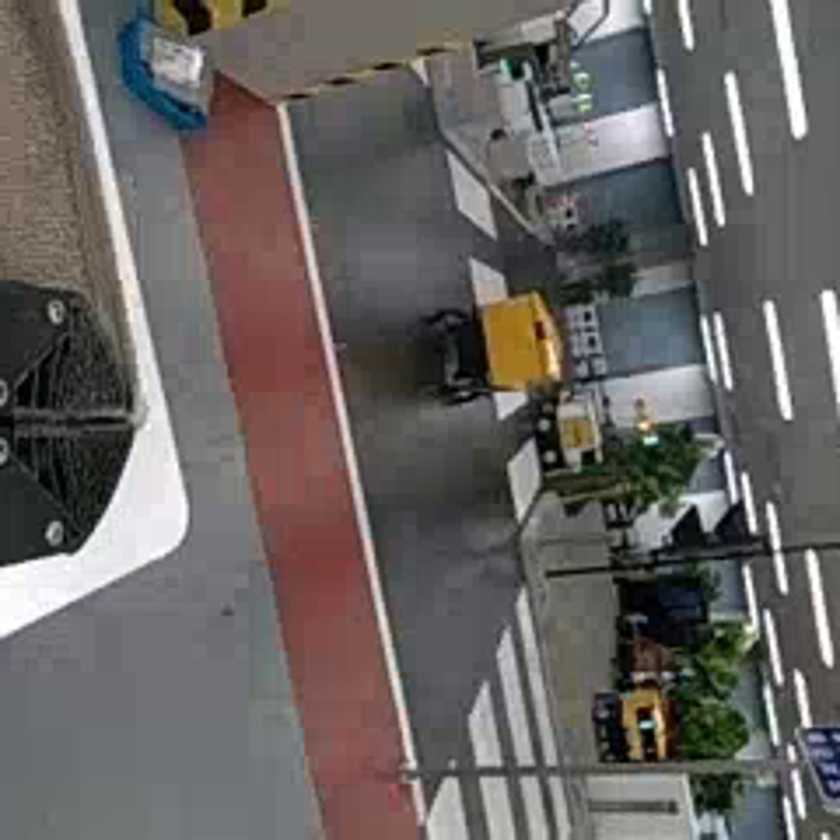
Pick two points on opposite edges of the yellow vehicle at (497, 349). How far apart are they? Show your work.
Real size ≈ 53.3 cm
Opposite edges: (490, 307), (504, 390)
Apparent size = √((504 - 490)² + (390 - 307)²) = 84 px
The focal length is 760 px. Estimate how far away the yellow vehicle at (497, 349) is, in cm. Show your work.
Distance = focal length × real size / apparent size = 760 × 53.3 / 84 = 482.2 cm
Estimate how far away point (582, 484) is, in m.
8.651
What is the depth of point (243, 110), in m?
2.834
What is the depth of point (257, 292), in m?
2.698
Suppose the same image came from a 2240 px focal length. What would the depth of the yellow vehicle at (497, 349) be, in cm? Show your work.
Distance = focal length × real size / apparent size = 2240 × 53.3 / 84 = 1421.3 cm
